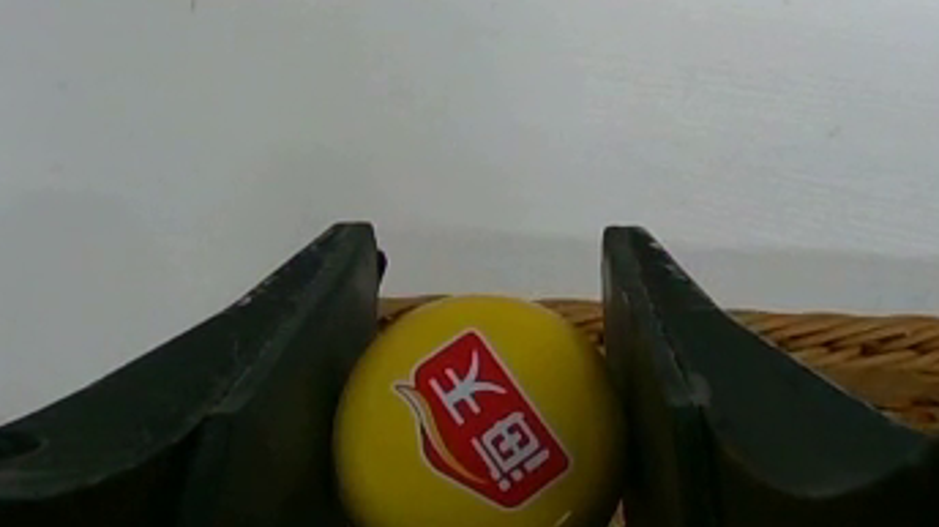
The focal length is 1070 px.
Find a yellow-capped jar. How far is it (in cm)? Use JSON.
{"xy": [476, 424], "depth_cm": 10.6}
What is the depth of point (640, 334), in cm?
10.3
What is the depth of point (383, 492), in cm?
10.5
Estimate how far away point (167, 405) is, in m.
0.09
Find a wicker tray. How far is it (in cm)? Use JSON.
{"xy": [932, 369], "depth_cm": 32.2}
